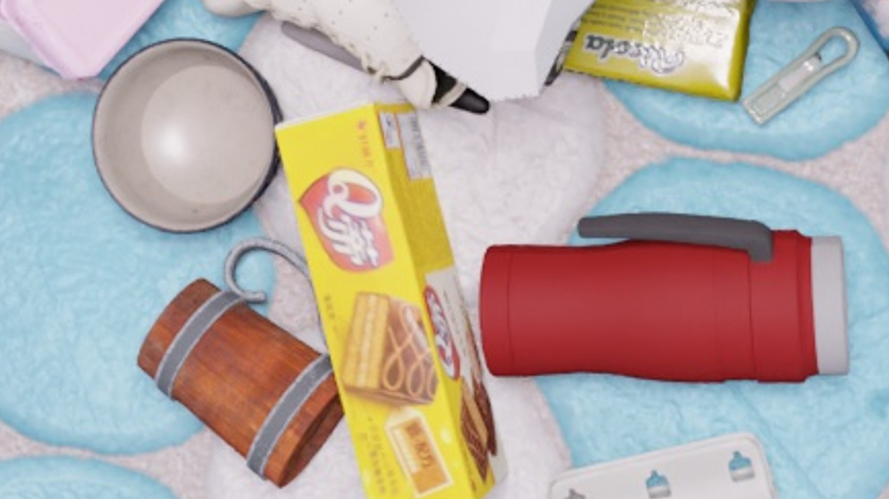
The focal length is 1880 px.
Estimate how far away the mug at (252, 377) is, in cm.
111.7
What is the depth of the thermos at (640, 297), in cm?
105.3
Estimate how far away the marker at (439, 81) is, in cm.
113.6
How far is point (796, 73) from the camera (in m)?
1.065
